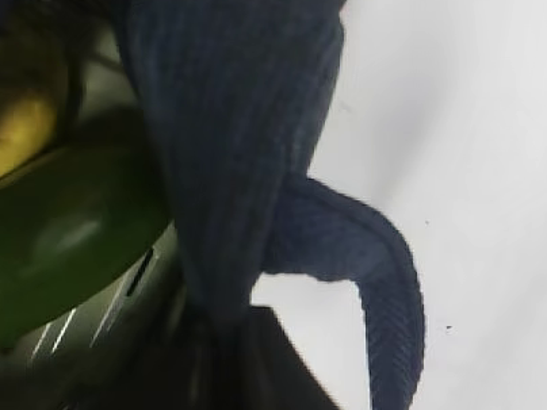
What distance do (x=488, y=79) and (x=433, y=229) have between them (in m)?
0.08

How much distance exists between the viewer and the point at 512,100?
1.099 feet

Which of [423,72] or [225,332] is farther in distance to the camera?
[423,72]

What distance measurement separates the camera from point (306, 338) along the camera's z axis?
12.89 inches

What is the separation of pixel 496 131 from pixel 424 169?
40mm

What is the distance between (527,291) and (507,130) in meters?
0.08

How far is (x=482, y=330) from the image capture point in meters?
0.34

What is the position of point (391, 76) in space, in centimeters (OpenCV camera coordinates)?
(5.7, -6.2, 32.7)

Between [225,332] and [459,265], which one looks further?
[459,265]

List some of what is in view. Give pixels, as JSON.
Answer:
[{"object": "cucumber", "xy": [27, 260]}, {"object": "pear", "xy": [0, 140]}]

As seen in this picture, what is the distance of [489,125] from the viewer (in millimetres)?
334

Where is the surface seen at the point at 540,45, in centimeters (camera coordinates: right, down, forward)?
(13.0, -7.8, 33.6)

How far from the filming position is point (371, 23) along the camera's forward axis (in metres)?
0.32

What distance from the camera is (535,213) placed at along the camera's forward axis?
13.37 inches

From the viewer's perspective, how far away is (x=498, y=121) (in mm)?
335

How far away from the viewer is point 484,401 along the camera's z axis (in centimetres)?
34.1

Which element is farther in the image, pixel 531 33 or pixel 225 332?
pixel 531 33

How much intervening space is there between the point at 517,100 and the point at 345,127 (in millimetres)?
86
